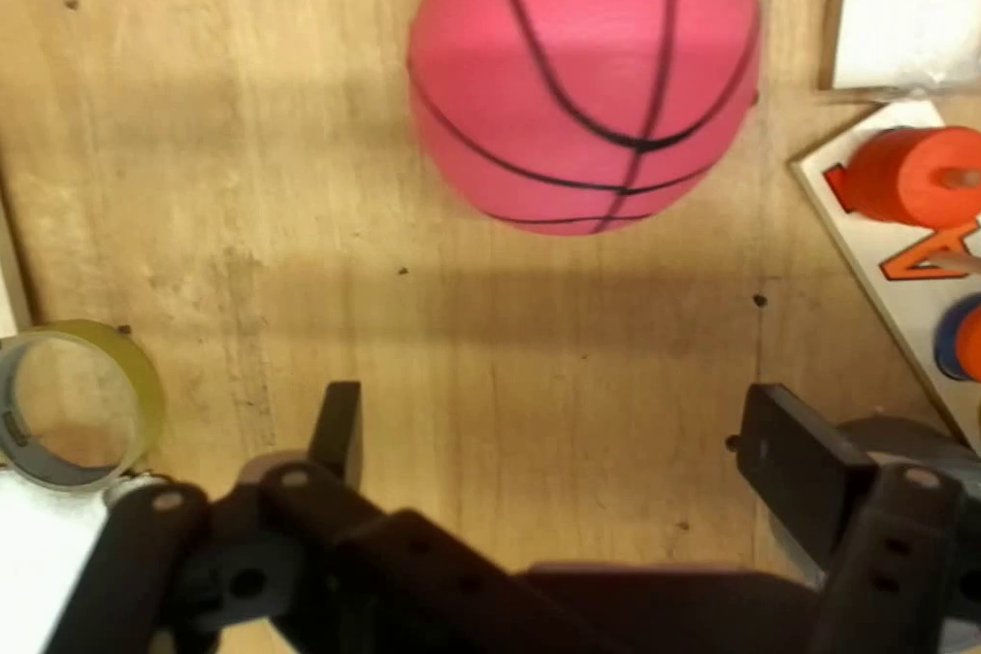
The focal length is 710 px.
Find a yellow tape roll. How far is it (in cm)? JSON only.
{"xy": [56, 473], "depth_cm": 36.1}
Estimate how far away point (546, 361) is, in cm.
33.7
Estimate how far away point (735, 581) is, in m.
0.10
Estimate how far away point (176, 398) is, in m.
0.36
